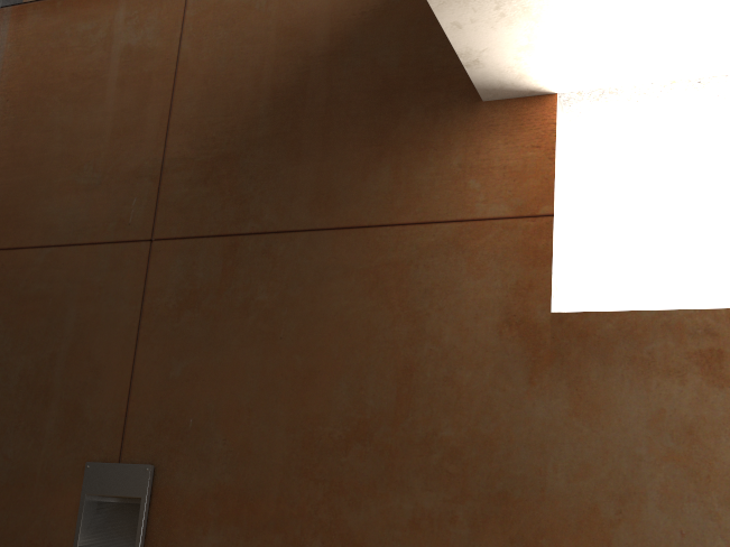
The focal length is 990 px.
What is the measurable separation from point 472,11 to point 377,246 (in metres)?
0.69

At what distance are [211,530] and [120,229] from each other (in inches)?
38.9

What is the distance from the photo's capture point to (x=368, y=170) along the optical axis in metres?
2.79

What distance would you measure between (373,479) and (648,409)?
691 millimetres

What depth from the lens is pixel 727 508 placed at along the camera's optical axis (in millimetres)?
2190

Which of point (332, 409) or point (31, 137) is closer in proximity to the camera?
point (332, 409)

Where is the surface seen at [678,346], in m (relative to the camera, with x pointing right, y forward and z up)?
(0.73, 2.33, -0.17)

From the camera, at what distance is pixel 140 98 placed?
125 inches

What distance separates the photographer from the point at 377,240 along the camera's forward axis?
2707 millimetres

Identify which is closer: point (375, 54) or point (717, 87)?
point (717, 87)

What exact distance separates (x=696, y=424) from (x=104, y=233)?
71.2 inches

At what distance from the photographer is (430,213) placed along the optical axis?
2.68m

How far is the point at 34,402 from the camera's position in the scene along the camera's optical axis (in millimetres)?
2960

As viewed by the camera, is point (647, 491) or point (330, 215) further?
point (330, 215)

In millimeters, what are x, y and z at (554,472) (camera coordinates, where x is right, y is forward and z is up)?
(446, 2346, -469)

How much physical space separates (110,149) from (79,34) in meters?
0.49

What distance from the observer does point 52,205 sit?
10.4 feet

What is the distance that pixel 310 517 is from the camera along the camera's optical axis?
8.30ft

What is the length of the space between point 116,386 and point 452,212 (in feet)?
3.60

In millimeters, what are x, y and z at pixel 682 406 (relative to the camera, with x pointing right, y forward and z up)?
(724, 2291, -304)

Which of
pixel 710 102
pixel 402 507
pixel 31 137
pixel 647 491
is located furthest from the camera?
pixel 31 137

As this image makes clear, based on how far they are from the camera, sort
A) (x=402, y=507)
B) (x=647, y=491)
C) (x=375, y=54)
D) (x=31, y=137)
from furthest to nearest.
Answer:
(x=31, y=137) → (x=375, y=54) → (x=402, y=507) → (x=647, y=491)

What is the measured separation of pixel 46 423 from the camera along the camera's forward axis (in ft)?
9.59
